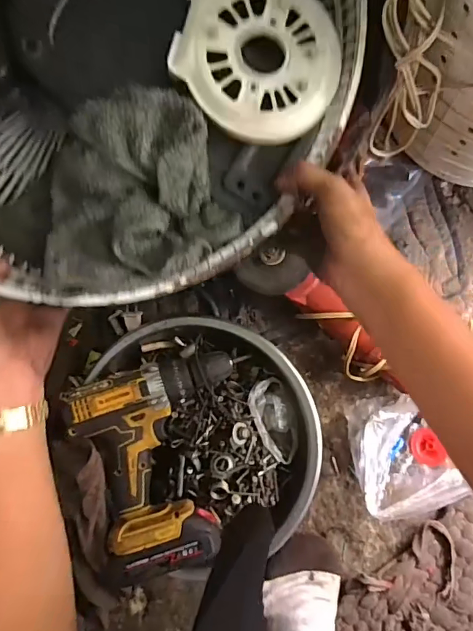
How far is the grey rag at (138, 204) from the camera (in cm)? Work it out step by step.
Opposite edges: (134, 86), (134, 288)
Real size ≈ 15.1 cm
Apparent size = 288 − 86 = 202 px
Focal length ≈ 450 px
Distance = focal length × real size ÷ apparent size = 450 × 15.1 ÷ 202 = 33.6 cm
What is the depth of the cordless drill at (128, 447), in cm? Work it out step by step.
Opposite edges: (149, 363), (149, 578)
Real size ≈ 24.3 cm
Apparent size = 578 − 363 = 215 px
Distance = focal length × real size ÷ apparent size = 450 × 24.3 ÷ 215 = 50.9 cm
